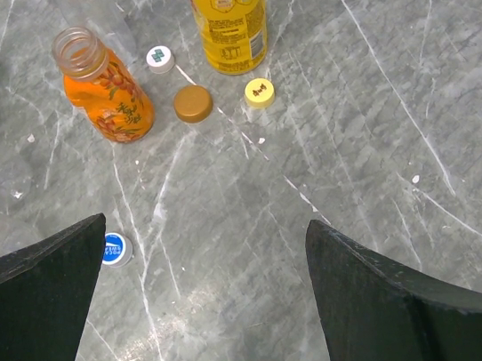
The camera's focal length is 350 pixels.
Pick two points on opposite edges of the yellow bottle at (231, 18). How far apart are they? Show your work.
Physical size ≈ 6.5 cm
Edges: (196, 23), (265, 15)
Size in the image = sqrt((265 - 196)^2 + (23 - 15)^2) = 69 px
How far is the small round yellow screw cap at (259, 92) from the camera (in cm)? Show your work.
Physical size ≈ 3.1 cm
Edges: (259, 78), (259, 108)
Size in the image = 108 - 78 = 30 px
Distance from the camera = focal length * physical size / size in the image = 350 * 3.1 / 30 = 36.2 cm
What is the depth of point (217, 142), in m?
0.35
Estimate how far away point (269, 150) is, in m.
0.34
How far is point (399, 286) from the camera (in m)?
0.08
